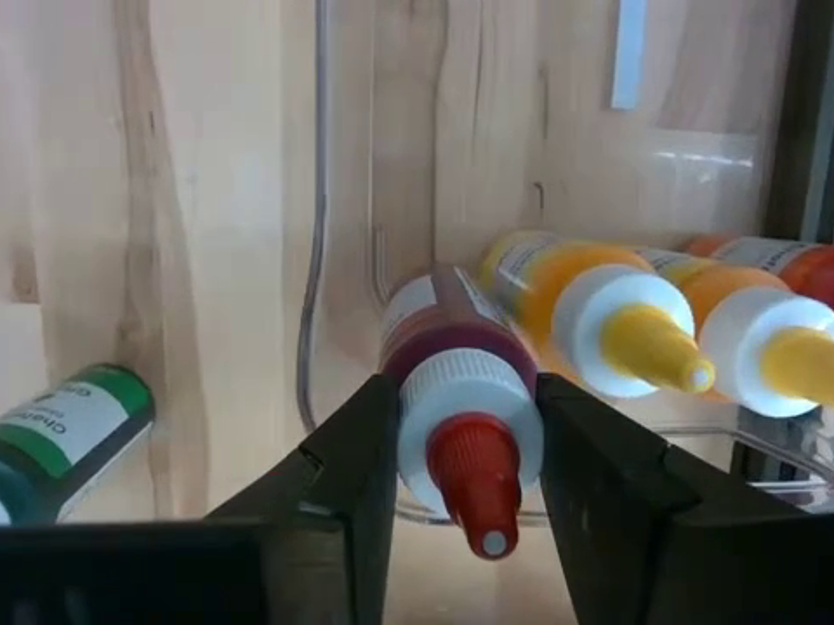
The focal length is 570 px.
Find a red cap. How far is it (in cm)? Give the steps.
Location: (469, 450)
Edge pixels: (437, 487), (519, 483)
Size in the image = √((519 - 437)² + (487 - 483)²) = 82 px
Actual size ≈ 1.2 cm
Depth = focal length · actual size / size in the image = 570 · 1.2 / 82 = 8.3 cm
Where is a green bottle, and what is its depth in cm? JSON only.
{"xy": [14, 474], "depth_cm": 14.1}
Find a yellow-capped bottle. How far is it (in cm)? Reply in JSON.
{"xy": [602, 313], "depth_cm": 11.6}
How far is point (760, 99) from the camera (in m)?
0.209
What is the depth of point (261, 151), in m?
0.201
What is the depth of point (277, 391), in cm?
21.8
